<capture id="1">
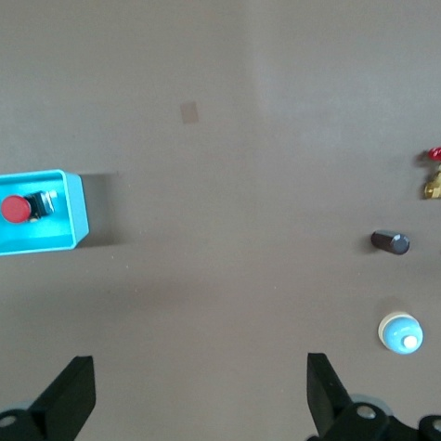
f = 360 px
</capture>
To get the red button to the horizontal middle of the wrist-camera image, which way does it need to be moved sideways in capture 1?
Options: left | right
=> right
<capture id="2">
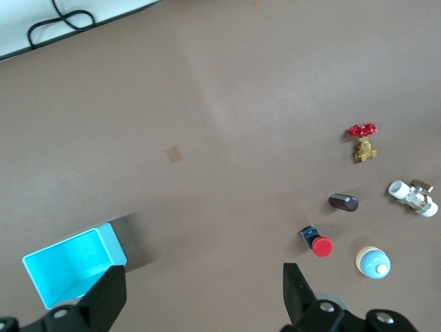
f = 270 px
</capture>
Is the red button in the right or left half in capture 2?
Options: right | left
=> right
